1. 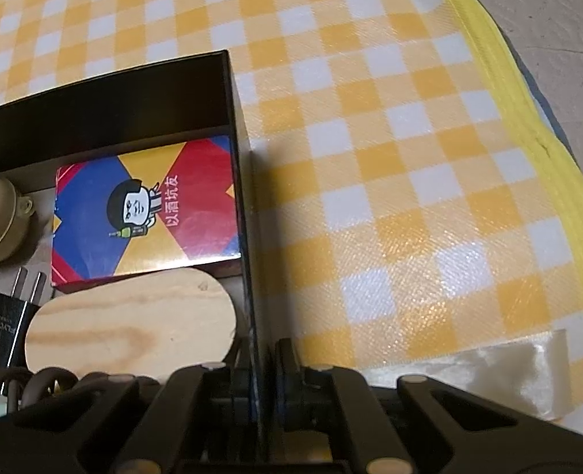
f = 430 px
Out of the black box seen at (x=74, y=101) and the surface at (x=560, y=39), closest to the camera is the black box seen at (x=74, y=101).
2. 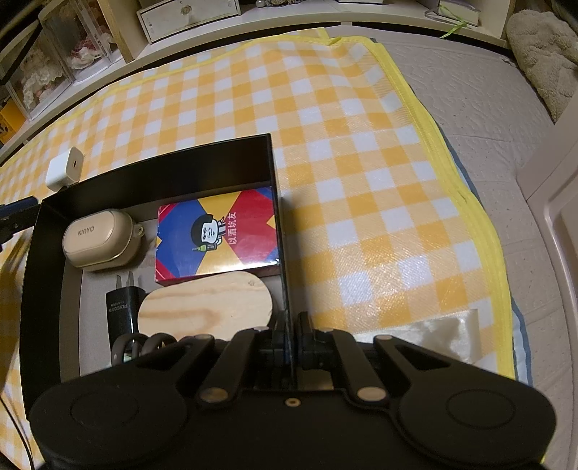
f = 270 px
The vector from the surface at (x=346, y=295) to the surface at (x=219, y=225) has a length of ten centimetres.
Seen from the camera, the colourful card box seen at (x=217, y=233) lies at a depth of eighteen centimetres.
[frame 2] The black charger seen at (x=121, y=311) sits sixteen centimetres from the camera.
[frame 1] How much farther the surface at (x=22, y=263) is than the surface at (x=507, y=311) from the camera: four centimetres.
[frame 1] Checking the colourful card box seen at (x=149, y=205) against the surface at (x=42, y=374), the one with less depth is the surface at (x=42, y=374).
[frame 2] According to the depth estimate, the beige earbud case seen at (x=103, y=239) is sixteen centimetres from the camera.
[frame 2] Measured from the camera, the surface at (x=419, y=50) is twenty-nine centimetres away.
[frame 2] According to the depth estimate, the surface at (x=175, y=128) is twenty-three centimetres from the camera.
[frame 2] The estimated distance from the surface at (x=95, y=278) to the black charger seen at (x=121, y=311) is seven centimetres.
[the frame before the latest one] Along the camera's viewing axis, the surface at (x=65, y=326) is fifteen centimetres out.
